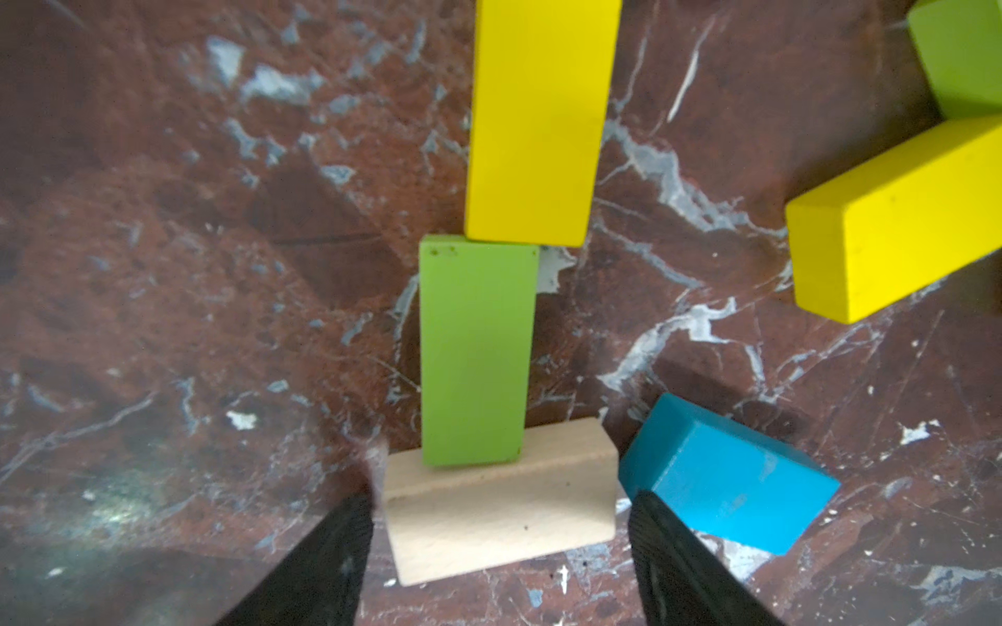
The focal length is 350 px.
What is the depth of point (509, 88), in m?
0.063
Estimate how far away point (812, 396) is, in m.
0.114
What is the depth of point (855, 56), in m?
0.083
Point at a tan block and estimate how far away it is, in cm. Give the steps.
Position in the image: (499, 504)
Edges: (385, 523), (616, 471)
Size in pixels = √((616 - 385)² + (523 - 471)²) = 237 px
Actual size ≈ 5.9 cm
Distance = focal length · actual size / size in pixels = 350 · 5.9 / 237 = 8.7 cm
